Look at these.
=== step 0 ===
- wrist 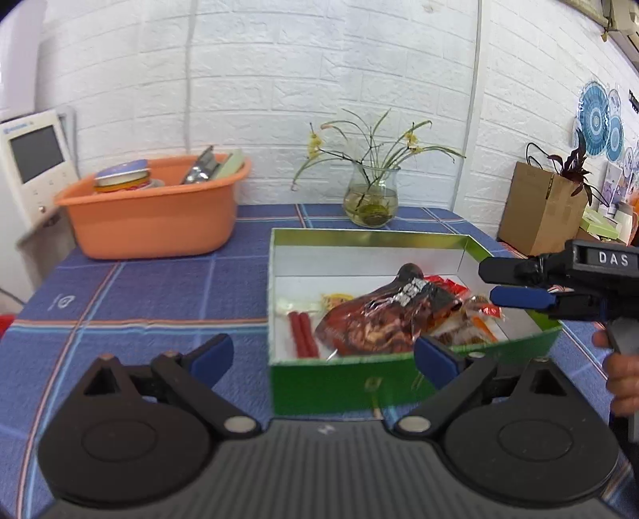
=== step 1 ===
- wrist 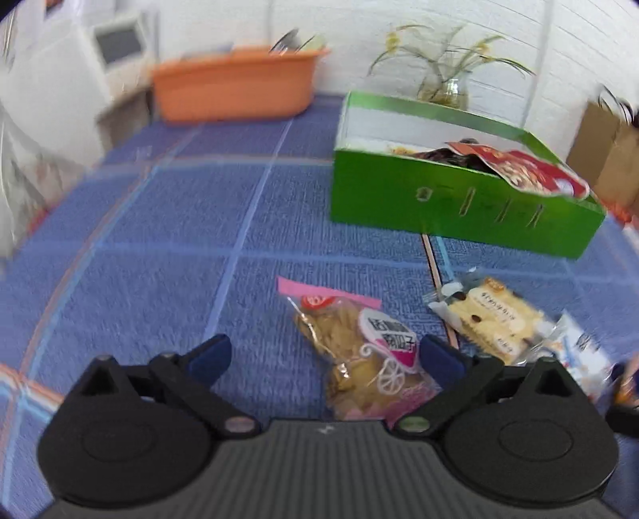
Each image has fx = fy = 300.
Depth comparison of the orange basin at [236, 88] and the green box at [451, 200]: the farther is the orange basin.
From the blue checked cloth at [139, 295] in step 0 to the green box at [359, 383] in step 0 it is twenty-nine centimetres.
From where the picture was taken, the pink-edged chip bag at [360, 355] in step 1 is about thirteen centimetres away.
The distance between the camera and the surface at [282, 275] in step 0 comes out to thirty-eight centimetres.
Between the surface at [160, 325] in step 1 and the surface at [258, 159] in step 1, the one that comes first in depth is the surface at [160, 325] in step 1.
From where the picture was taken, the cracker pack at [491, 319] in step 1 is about sixteen centimetres away.
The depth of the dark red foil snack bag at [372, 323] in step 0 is twenty-six centimetres.
